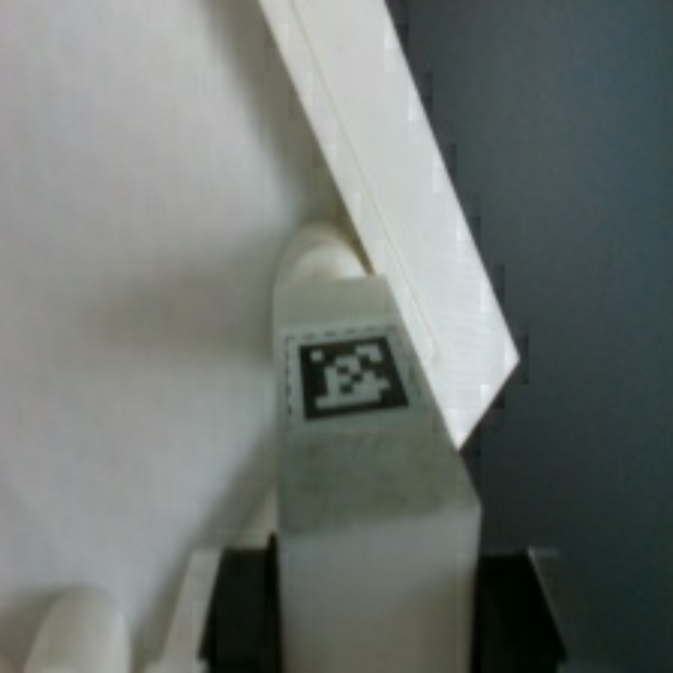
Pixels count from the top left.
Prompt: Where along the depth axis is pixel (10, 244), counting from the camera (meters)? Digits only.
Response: 0.151

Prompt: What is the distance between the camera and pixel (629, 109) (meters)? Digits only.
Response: 0.180

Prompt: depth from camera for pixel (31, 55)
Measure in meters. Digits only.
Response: 0.143

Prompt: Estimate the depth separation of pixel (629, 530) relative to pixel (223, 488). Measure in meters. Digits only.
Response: 0.035

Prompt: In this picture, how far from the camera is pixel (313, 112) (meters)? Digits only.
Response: 0.132

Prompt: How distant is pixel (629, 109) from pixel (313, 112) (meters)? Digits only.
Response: 0.126

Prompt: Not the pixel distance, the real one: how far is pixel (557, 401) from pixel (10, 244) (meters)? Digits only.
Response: 0.201

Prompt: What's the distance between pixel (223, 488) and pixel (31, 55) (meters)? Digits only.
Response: 0.100

